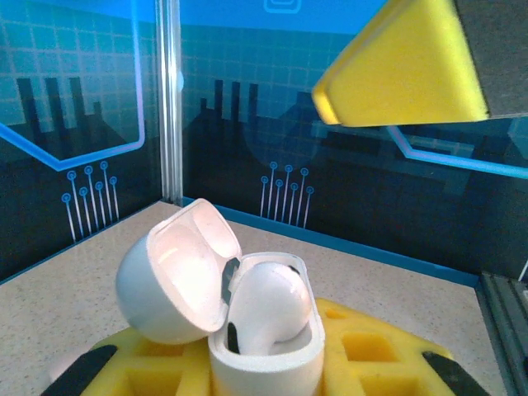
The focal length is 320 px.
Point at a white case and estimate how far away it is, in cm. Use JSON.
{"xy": [177, 285], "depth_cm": 5.3}
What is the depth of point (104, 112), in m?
0.624
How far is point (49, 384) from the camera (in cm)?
35.4
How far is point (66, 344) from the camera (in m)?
0.401
